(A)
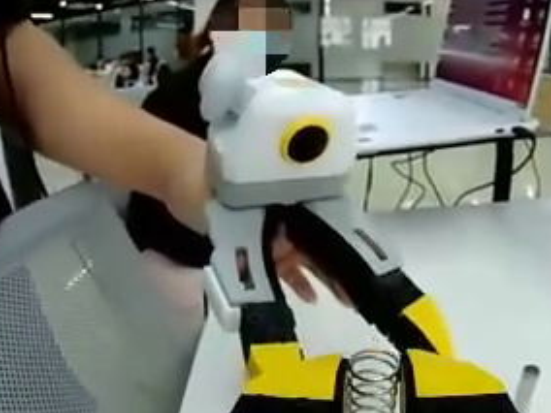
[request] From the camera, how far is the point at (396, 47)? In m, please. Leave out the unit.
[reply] 4.721
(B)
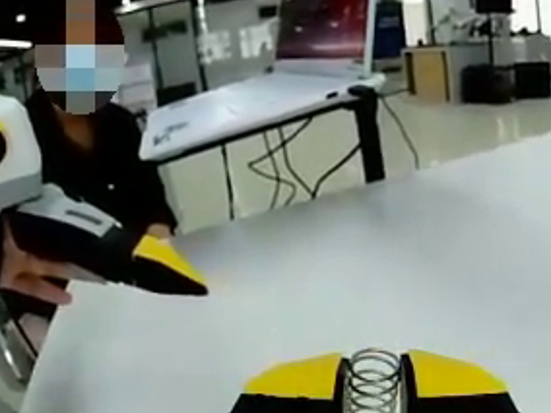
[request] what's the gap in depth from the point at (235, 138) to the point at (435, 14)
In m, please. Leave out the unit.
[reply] 4.255
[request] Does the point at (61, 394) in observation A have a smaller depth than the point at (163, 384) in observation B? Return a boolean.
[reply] true
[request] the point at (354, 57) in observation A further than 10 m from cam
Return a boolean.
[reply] false
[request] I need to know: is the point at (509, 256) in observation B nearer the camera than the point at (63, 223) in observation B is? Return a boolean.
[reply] false
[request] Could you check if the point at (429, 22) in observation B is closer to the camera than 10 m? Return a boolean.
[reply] true
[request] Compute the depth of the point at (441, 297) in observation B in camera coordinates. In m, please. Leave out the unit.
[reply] 0.298
